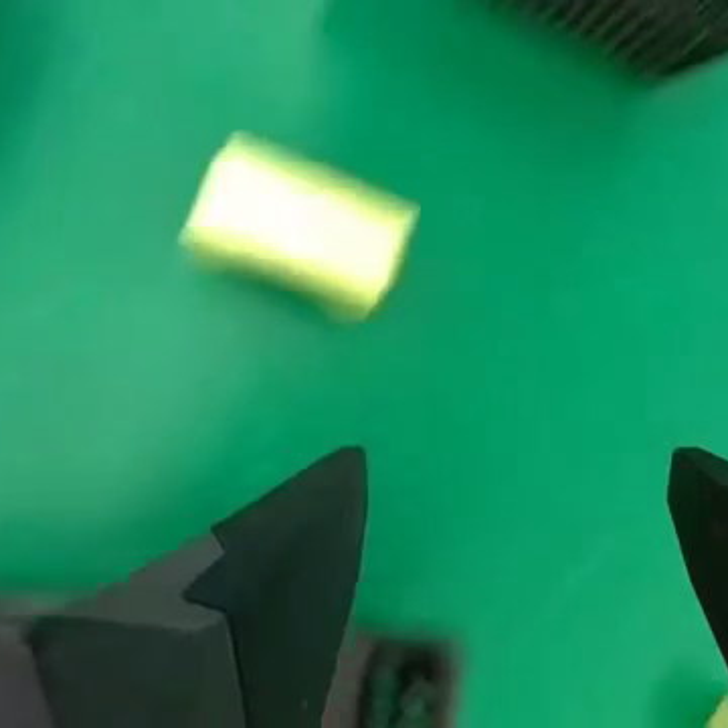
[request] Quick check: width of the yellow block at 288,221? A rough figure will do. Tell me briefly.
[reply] The yellow block at 288,221 is approximately 7 cm in width.
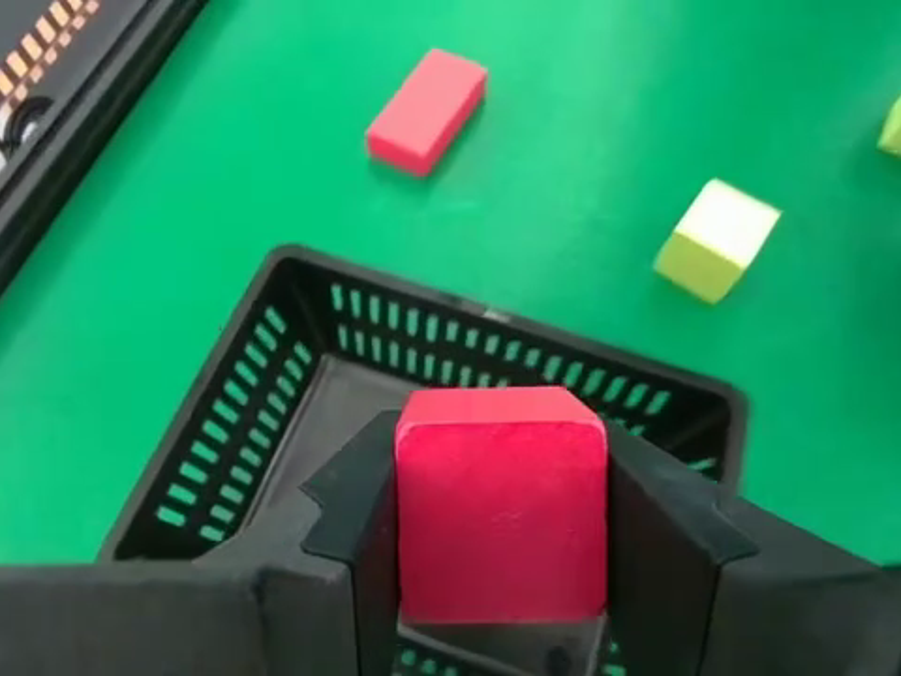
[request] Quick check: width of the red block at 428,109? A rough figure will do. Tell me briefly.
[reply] The red block at 428,109 is approximately 3 cm in width.
